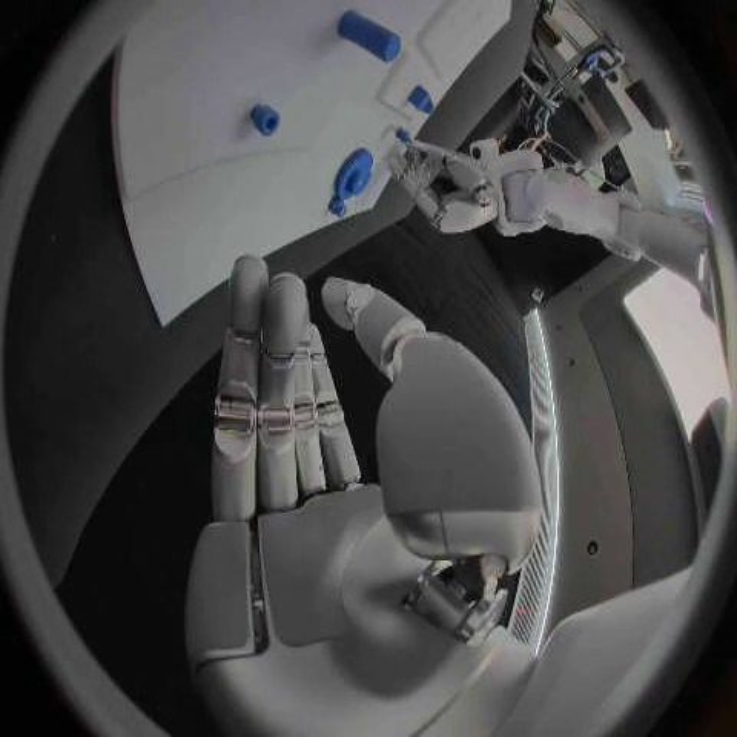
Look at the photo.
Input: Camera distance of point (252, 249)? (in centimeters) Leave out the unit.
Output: 18.8
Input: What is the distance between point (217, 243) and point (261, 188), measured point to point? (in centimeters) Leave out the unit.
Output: 5.4
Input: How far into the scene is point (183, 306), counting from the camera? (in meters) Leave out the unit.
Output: 0.148
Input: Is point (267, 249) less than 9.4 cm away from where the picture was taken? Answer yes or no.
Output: No
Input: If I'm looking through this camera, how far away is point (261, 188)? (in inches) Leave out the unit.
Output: 5.4
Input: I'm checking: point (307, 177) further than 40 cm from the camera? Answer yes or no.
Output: No
